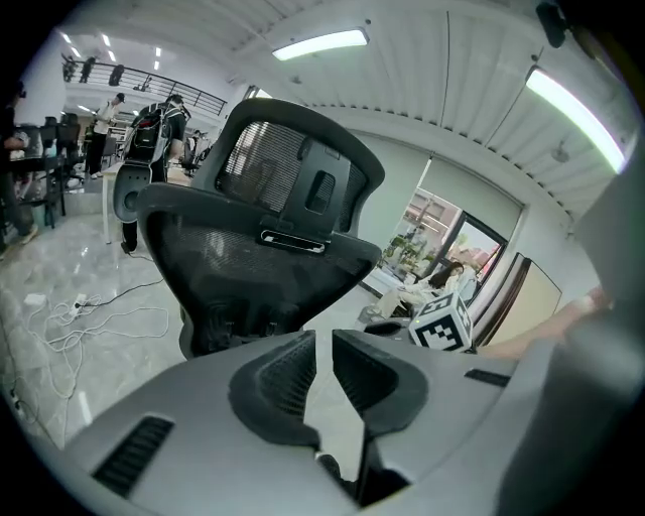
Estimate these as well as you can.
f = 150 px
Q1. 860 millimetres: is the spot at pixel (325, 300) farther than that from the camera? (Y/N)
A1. N

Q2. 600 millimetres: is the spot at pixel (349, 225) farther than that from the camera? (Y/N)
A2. N

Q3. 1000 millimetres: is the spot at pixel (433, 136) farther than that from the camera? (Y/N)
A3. Y

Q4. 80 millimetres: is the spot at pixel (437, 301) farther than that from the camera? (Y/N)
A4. Y

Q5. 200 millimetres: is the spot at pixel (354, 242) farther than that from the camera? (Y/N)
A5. Y

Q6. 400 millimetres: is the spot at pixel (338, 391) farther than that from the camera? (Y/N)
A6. Y

